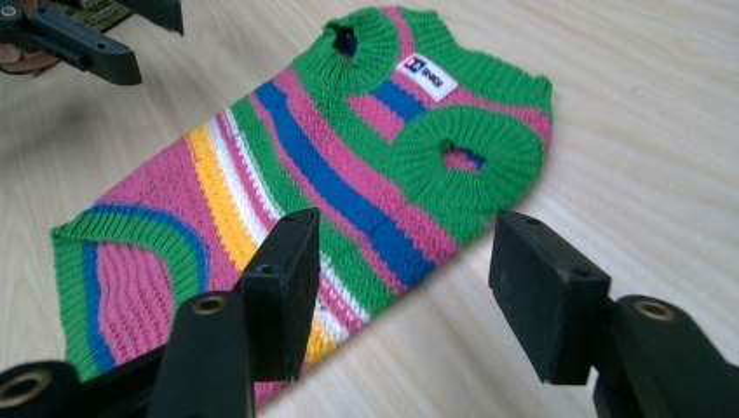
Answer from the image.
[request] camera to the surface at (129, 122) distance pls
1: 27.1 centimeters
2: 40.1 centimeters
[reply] 1
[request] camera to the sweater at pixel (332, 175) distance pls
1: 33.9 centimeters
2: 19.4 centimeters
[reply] 2
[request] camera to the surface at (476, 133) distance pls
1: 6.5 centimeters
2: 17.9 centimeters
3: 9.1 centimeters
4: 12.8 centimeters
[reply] 2
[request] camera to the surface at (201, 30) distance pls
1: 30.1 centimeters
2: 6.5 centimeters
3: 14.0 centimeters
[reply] 1
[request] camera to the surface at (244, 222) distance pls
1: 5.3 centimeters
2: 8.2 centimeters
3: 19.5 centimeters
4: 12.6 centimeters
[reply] 3
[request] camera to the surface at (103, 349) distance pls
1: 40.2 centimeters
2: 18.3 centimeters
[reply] 2
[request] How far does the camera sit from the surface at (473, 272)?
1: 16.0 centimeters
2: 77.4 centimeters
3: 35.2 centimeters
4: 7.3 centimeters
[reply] 1
